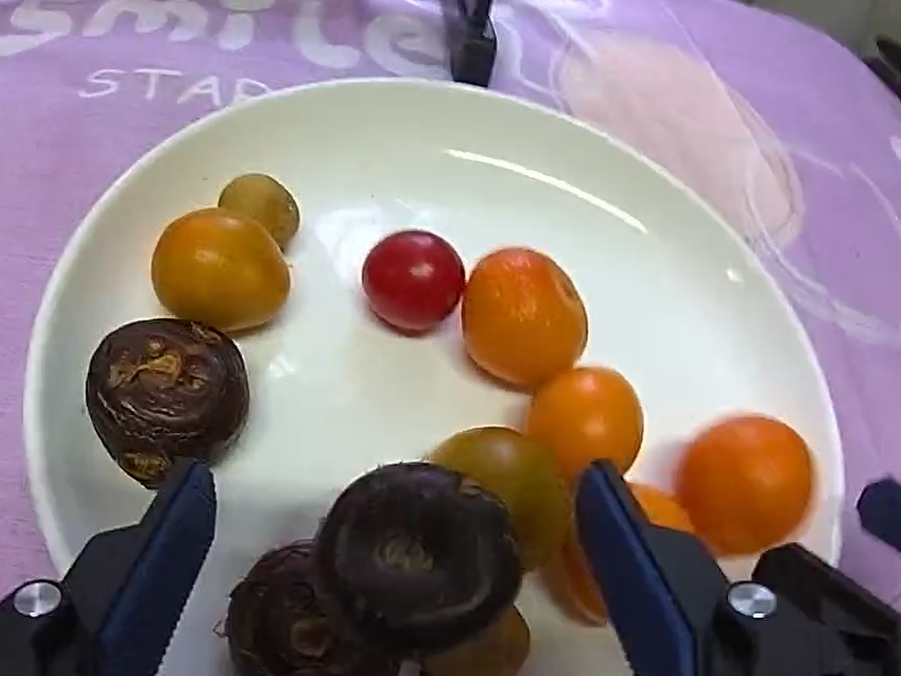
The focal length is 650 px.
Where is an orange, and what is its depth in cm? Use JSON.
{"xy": [523, 314], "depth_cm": 18.7}
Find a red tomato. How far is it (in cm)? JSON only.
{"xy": [412, 276], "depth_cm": 19.6}
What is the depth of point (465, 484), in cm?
12.8
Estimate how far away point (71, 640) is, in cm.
6.8
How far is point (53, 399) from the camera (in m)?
0.148
